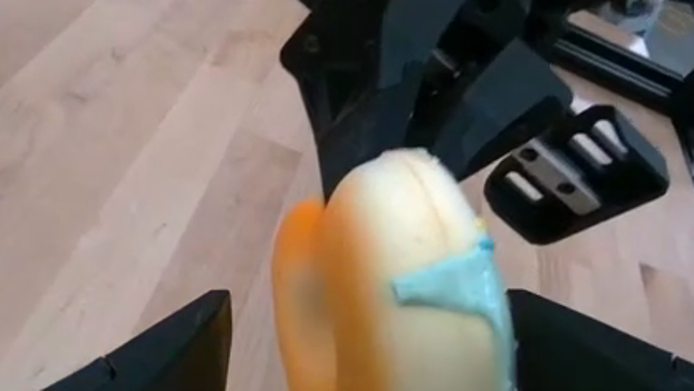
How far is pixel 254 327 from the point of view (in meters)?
0.283

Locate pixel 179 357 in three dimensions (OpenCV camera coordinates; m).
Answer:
(-0.024, 0.023, 0.075)

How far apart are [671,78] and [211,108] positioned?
1.747 feet

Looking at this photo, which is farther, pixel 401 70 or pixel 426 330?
pixel 401 70

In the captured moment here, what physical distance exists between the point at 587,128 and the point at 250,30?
1.061ft

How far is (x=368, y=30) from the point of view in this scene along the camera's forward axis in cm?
15.1

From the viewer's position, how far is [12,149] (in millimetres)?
295

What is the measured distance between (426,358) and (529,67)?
0.357 ft

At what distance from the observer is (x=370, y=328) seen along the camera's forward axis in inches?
3.47

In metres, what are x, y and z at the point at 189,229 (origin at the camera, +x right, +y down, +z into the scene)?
(-0.092, 0.020, 0.307)

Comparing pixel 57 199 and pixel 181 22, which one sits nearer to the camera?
pixel 57 199

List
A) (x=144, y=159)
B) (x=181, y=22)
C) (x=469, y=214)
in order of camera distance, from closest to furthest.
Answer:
(x=469, y=214) → (x=144, y=159) → (x=181, y=22)

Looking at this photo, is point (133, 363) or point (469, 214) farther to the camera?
point (469, 214)

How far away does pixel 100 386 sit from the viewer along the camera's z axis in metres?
0.064

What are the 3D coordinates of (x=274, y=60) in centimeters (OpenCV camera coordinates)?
(-5.9, -10.8, 43.2)

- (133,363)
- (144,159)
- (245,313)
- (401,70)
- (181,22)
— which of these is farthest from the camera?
(181,22)

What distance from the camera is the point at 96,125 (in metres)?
0.328

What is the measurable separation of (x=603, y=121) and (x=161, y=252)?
22.4 cm

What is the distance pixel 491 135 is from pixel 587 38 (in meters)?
0.550

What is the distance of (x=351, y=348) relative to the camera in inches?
3.64

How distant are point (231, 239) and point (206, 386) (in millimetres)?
231

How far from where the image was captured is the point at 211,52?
410 millimetres

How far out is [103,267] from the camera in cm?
27.3
